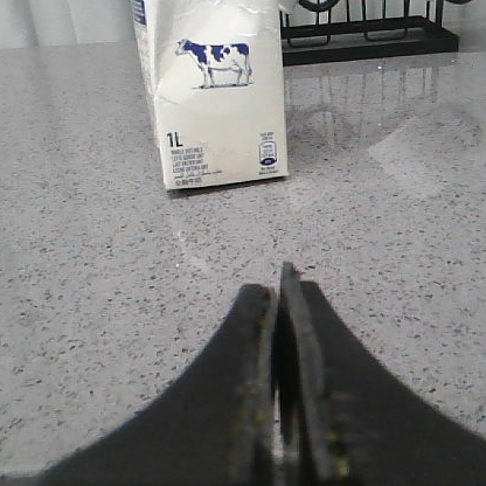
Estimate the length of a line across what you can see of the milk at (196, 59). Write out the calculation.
Actual size ≈ 7.5 cm
Opposite edges: (141, 63), (280, 55)
Size in the image = √((280 − 141)² + (63 − 55)²) = 139 px
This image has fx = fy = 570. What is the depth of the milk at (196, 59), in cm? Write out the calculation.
Distance from the camera = focal length × actual size / size in the image = 570 × 7.5 / 139 = 30.8 cm
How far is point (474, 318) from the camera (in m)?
0.224
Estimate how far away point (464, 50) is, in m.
0.593
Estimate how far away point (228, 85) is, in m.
0.311
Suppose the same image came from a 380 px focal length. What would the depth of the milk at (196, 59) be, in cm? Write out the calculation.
Distance from the camera = focal length × actual size / size in the image = 380 × 7.5 / 139 = 20.5 cm
